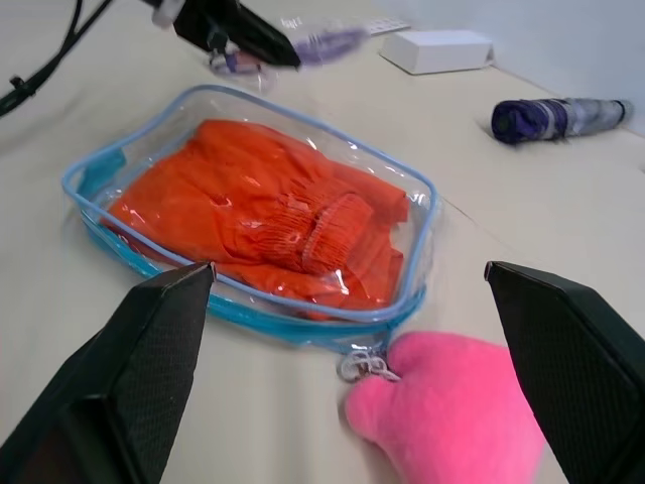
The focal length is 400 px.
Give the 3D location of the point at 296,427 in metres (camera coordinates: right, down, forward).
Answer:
(-0.011, 0.099, 0.211)

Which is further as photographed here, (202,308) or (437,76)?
(437,76)

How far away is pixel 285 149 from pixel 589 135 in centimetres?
44.3

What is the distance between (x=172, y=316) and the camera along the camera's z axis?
0.244 feet

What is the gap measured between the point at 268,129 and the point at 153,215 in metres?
0.131

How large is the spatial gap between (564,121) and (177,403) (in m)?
0.569

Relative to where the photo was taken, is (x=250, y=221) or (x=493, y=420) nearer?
(x=493, y=420)

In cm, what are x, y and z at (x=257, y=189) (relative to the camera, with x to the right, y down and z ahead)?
(-4.4, -3.8, 28.7)

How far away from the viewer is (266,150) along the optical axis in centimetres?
31.6

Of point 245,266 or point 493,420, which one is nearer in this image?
point 493,420

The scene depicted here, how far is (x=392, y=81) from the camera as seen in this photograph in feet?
1.947

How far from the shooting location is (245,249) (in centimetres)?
25.7

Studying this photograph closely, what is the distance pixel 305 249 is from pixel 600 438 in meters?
0.203

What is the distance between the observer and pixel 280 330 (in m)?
0.229

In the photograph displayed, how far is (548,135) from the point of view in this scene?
0.495 metres

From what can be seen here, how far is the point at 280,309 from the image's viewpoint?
0.234 meters

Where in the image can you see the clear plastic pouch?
(252, 218)

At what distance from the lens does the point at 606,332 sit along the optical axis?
63mm
